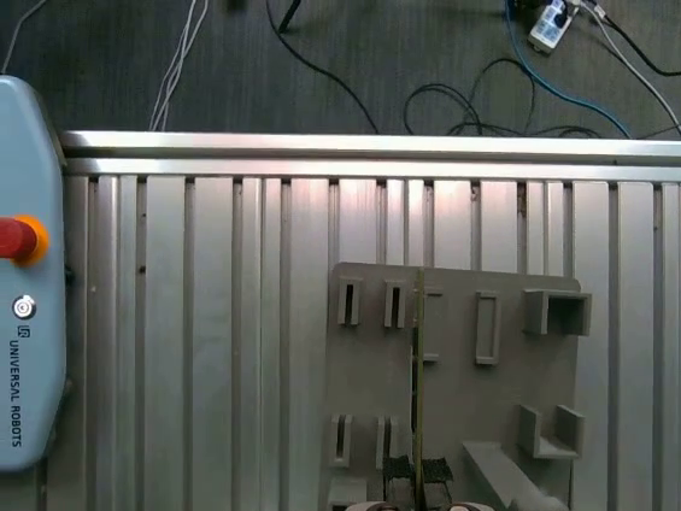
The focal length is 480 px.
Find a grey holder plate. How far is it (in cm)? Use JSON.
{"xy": [452, 399], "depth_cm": 39.3}
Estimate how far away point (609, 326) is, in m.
0.408
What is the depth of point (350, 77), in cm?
123.1
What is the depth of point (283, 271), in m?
0.401
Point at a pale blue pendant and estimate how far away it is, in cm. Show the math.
Location: (24, 277)
Edge pixels: (33, 89), (33, 464)
Size in the image = 464 - 89 = 375 px
Actual size: about 28.2 cm
Depth = focal length * actual size / size in the image = 480 * 28.2 / 375 = 36.1 cm
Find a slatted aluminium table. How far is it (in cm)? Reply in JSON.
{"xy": [182, 363], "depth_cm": 39.3}
